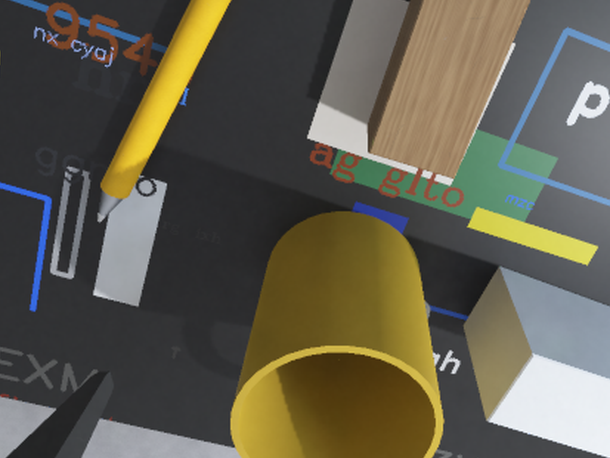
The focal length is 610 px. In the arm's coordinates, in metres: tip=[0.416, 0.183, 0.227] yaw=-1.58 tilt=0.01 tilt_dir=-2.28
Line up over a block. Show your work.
Block: at (452, 50)
Going straight down, the gripper lands at: (365, 75)
Offset right in the image ≈ 0.034 m
Offset up in the image ≈ 0.018 m
Image right, in the arm's axes = (cos(yaw), sin(yaw)) = (cos(-1.58), sin(-1.58)) = (-0.009, -1.000)
Image up, in the arm's axes = (-sin(yaw), cos(yaw)) = (1.000, -0.009)
Move = offset right * image right + offset up * image up = 0.034 * (-0.009, -1.000) + 0.018 * (1.000, -0.009) = (0.018, -0.034) m
Goal = tip + move = (0.416, 0.183) + (0.018, -0.034) = (0.434, 0.149) m
Length of the move = sqrt(0.018^2 + (-0.034)^2) = 0.038 m
Lined up before the move (within 0.02 m)? 0.038 >= 0.02, so no
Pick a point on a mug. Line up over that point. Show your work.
Mug: at (338, 396)
Going straight down, the gripper lands at: (365, 75)
Offset right in the image ≈ -0.017 m
Offset up in the image ≈ -0.146 m
Image right, in the arm's axes = (cos(yaw), sin(yaw)) = (cos(-1.58), sin(-1.58)) = (-0.009, -1.000)
Image up, in the arm's axes = (-sin(yaw), cos(yaw)) = (1.000, -0.009)
Move = offset right * image right + offset up * image up = -0.017 * (-0.009, -1.000) + (-0.146) * (1.000, -0.009) = (-0.146, 0.018) m
Goal = tip + move = (0.416, 0.183) + (-0.146, 0.018) = (0.270, 0.201) m
Length of the move = sqrt((-0.146)^2 + 0.018^2) = 0.147 m
Lined up before the move (within 0.02 m)? 0.147 >= 0.02, so no
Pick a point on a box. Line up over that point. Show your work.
Box: at (569, 370)
Going straight down, the gripper lands at: (365, 75)
Offset right in the image ≈ 0.086 m
Offset up in the image ≈ -0.112 m
Image right, in the arm's axes = (cos(yaw), sin(yaw)) = (cos(-1.58), sin(-1.58)) = (-0.009, -1.000)
Image up, in the arm's axes = (-sin(yaw), cos(yaw)) = (1.000, -0.009)
Move = offset right * image right + offset up * image up = 0.086 * (-0.009, -1.000) + (-0.112) * (1.000, -0.009) = (-0.113, -0.085) m
Goal = tip + move = (0.416, 0.183) + (-0.113, -0.085) = (0.303, 0.098) m
Length of the move = sqrt((-0.113)^2 + (-0.085)^2) = 0.141 m
Lined up before the move (within 0.02 m)? 0.141 >= 0.02, so no
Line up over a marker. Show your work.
Marker: at (172, 77)
Going straight down, the gripper lands at: (365, 75)
Offset right in the image ≈ -0.082 m
Offset up in the image ≈ 0.004 m
Image right, in the arm's axes = (cos(yaw), sin(yaw)) = (cos(-1.58), sin(-1.58)) = (-0.009, -1.000)
Image up, in the arm's axes = (-sin(yaw), cos(yaw)) = (1.000, -0.009)
Move = offset right * image right + offset up * image up = -0.082 * (-0.009, -1.000) + 0.004 * (1.000, -0.009) = (0.005, 0.082) m
Goal = tip + move = (0.416, 0.183) + (0.005, 0.082) = (0.421, 0.265) m
Length of the move = sqrt(0.005^2 + 0.082^2) = 0.082 m
Lined up before the move (within 0.02 m)? 0.082 >= 0.02, so no
